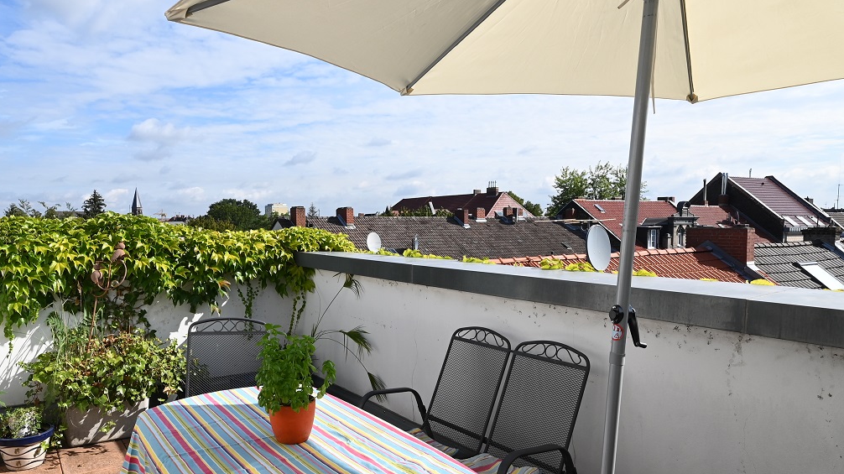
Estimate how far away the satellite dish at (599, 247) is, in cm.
342.8
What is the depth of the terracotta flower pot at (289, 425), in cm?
228.3
